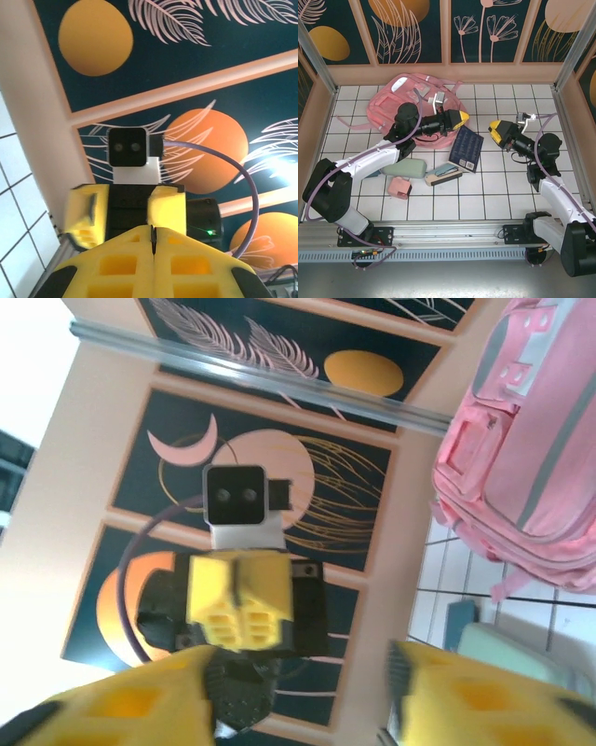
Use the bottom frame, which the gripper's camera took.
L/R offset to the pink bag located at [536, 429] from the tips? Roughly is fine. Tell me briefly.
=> 0.23 meters right.
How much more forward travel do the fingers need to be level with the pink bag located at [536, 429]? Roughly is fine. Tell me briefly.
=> 0.30 meters.
